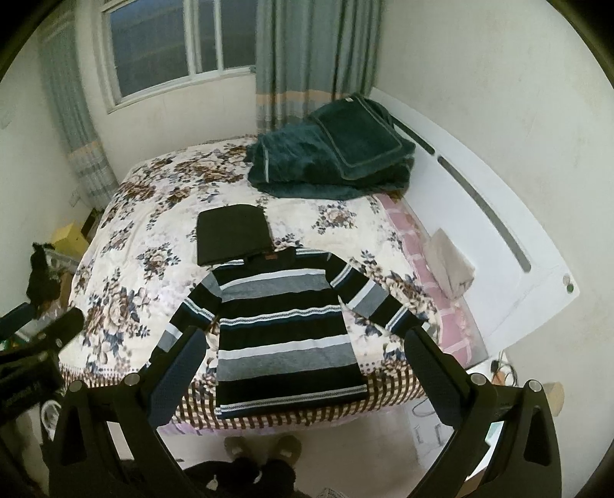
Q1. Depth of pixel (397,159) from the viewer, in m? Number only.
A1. 0.97

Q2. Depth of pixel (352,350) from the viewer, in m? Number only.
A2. 0.69

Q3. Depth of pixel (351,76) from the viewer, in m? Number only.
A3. 1.36

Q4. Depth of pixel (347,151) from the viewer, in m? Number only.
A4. 1.04

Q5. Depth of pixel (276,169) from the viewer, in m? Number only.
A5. 1.08

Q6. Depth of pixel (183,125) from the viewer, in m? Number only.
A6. 1.54

